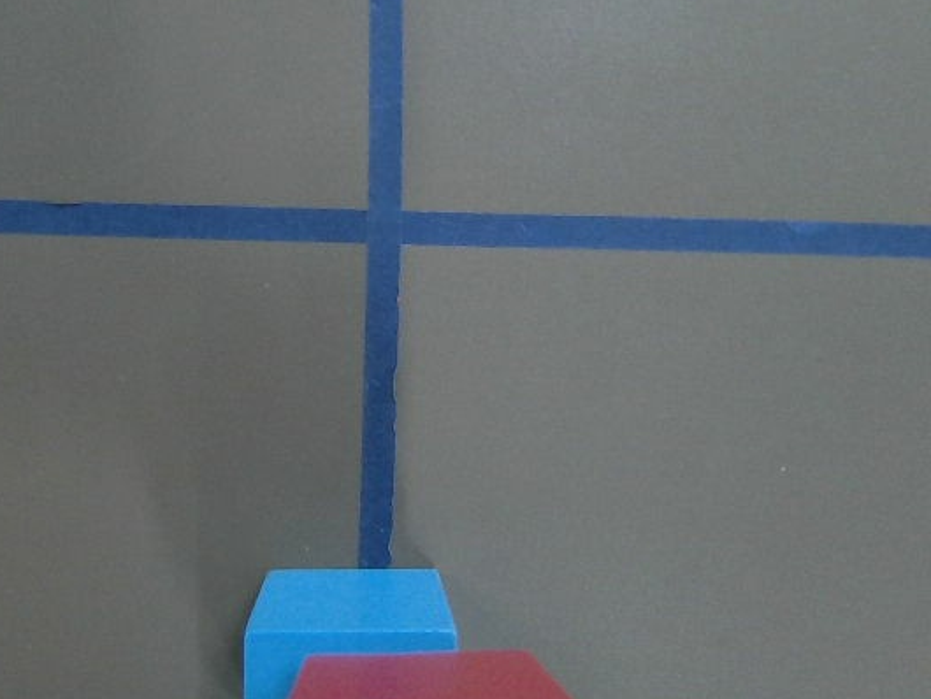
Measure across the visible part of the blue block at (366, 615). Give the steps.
Physical span ≈ 5.6 cm
Edge pixels: (244, 651), (445, 592)
Span in pixels = √((445 − 244)² + (651 − 592)²) = 209 px
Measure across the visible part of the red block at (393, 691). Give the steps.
Physical span ≈ 5.1 cm
Edge pixels: (292, 691), (564, 691)
Span in pixels = 564 − 292 = 272 px
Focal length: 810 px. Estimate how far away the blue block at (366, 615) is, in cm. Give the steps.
Distance = focal length × physical span / span in pixels = 810 × 5.6 / 209 = 21.7 cm
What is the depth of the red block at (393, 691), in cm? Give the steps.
Distance = focal length × physical span / span in pixels = 810 × 5.1 / 272 = 15.2 cm
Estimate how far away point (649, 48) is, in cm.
24.3
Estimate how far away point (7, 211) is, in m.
0.239
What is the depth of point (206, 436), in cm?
24.0
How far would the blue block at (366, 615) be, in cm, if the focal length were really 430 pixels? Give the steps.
Distance = focal length × physical span / span in pixels = 430 × 5.6 / 209 = 11.5 cm
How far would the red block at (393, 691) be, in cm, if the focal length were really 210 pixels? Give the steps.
Distance = focal length × physical span / span in pixels = 210 × 5.1 / 272 = 3.9 cm
